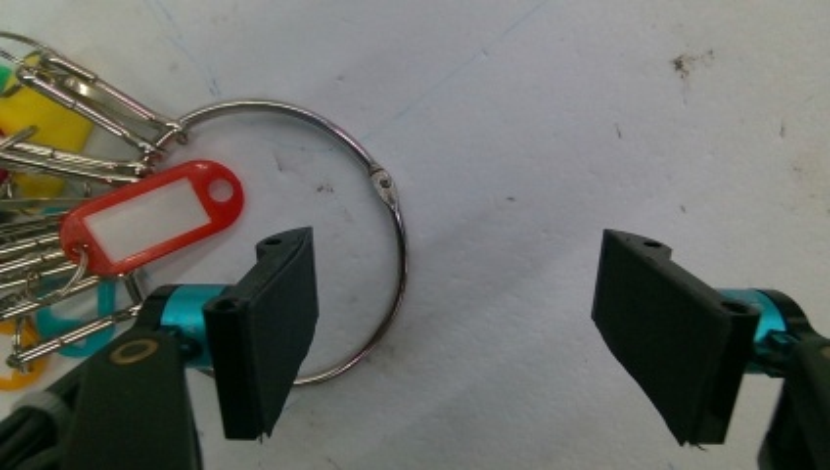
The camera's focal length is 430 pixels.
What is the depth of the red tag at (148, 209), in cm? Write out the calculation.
True span ~ 2.1 cm
Edges: (137, 182), (167, 252)
Span in the image = sqrt((167 - 137)**2 + (252 - 182)**2) = 76 px
Distance from the camera = focal length * true span / span in the image = 430 * 2.1 / 76 = 11.9 cm
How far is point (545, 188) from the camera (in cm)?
13.0
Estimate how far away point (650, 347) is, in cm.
7.6
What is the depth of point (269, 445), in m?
0.136
